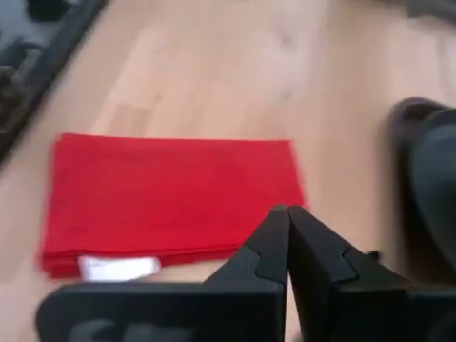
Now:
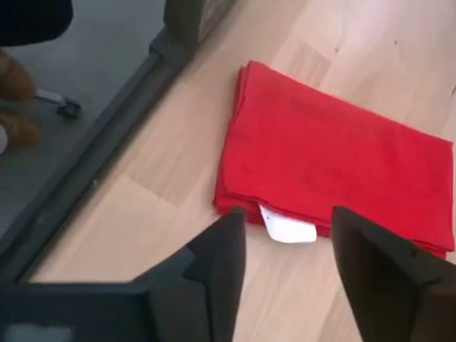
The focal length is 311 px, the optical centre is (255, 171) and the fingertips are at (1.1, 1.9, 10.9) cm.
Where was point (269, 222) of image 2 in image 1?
[99, 268]
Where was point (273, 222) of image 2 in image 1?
[104, 267]
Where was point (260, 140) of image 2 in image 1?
[82, 199]
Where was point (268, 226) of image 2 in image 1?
[96, 272]
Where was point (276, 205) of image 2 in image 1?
[105, 251]
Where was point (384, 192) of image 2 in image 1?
[227, 205]
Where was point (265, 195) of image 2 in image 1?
[93, 246]
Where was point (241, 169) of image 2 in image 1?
[63, 230]
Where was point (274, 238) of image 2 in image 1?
[104, 281]
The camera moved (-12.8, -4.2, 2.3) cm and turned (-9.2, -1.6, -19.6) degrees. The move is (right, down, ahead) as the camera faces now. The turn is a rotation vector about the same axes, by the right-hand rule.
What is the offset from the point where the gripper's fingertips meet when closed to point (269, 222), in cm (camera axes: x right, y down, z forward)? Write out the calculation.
Same point in image 1: (99, 268)
Lens distortion: small
Corrected for the turn = (99, 268) rotated by (9.2, 1.6, 19.6) degrees = (99, 162)
Shift in x = 99 - 269 = -170 px
Pixels from centre = 99 - 255 = -156 px
Depth = (focal length * move right - pixels from centre * move ahead) / shift = (311 * (-12.8) - (-156) * 2.3) / (-170) = (-3980.8 - (-358.8)) / (-170) = -3622 / (-170) = 21.3 cm
Right of the camera = (x - centre x) * depth / focal length = (269 - 255) * 21.3 / 311 = 1.0 cm
Down from the camera = (y - centre y) * depth / focal length = (222 - 171) * 21.3 / 311 = 3.5 cm
From the fingertips = (right, down, depth) - fingertips = (1.0, 3.5, 21.3) - (1.1, 1.9, 10.9) = (-0.1, 1.6, 10.4) cm
Between the fingers? no
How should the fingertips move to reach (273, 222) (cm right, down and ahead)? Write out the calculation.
Same point in image 1: (104, 267)
Lens distortion: small
Corrected for the turn = (104, 267) rotated by (9.2, 1.6, 19.6) degrees = (103, 162)
Shift in x = 103 - 273 = -170 px
Pixels from centre = 103 - 255 = -152 px
Depth = (focal length * move right - pixels from centre * move ahead) / shift = (311 * (-12.8) - (-152) * 2.3) / (-170) = (-3980.8 - (-349.6)) / (-170) = -3631.2 / (-170) = 21.4 cm
Right of the camera = (x - centre x) * depth / focal length = (273 - 255) * 21.4 / 311 = 1.2 cm
Down from the camera = (y - centre y) * depth / focal length = (222 - 171) * 21.4 / 311 = 3.5 cm
From the fingertips = (right, down, depth) - fingertips = (1.2, 3.5, 21.4) - (1.1, 1.9, 10.9) = (0.1, 1.6, 10.5) cm
Between the fingers? no
